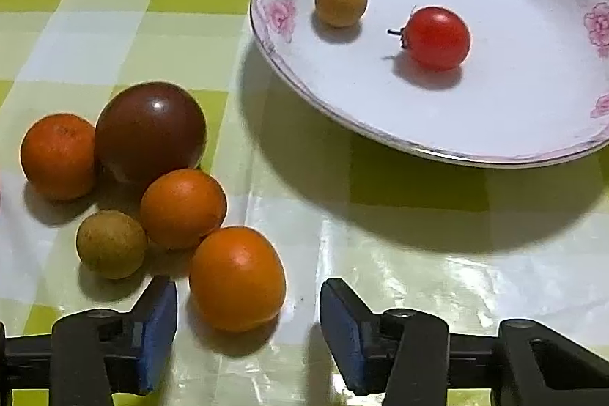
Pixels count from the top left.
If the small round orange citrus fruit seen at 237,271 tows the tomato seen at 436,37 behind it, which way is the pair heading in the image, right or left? left
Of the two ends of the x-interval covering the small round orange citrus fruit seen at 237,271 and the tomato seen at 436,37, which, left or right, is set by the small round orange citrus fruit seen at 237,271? left
